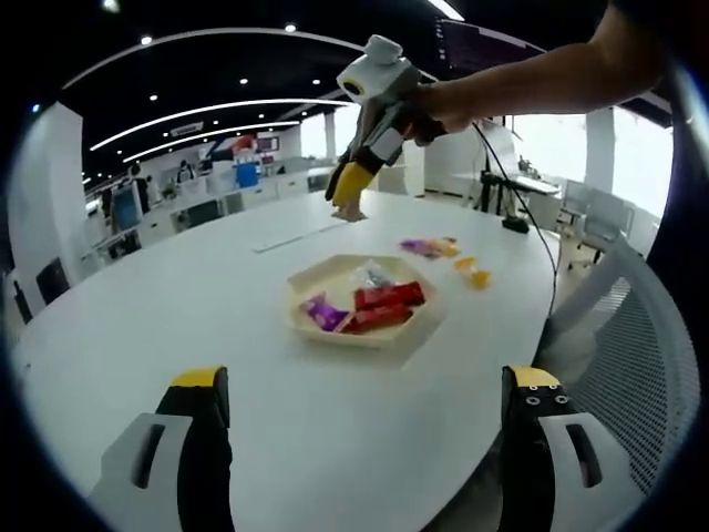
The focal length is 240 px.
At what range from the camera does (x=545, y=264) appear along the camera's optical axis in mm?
427

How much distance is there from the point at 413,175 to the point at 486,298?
4.454 metres

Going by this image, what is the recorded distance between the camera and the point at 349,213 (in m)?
0.244

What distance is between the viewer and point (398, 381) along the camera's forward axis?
221mm

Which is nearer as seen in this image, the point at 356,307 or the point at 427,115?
the point at 427,115

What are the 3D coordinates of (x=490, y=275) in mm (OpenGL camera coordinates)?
(239, -12, -397)

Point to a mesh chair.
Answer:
(632, 333)

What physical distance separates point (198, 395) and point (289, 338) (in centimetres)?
21.9

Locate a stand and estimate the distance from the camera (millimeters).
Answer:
(513, 222), 630 millimeters

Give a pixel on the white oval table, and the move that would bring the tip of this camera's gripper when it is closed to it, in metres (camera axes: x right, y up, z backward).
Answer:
(199, 288), offset (-0.332, 0.010, -0.269)

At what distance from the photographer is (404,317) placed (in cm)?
29.5

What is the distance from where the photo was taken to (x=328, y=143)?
5.672 m

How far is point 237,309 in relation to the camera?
0.337 m

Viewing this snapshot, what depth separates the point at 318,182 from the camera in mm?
3233

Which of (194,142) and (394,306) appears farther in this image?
(194,142)

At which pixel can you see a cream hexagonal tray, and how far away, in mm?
[305, 313], 307 mm

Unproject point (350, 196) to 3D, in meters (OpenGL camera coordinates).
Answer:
(-0.013, 0.073, -0.230)

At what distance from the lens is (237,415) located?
0.580ft

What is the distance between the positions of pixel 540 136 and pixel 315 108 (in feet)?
18.296

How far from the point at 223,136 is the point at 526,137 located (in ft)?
25.367

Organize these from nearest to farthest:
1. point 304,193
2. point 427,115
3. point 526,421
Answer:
point 526,421 < point 427,115 < point 304,193
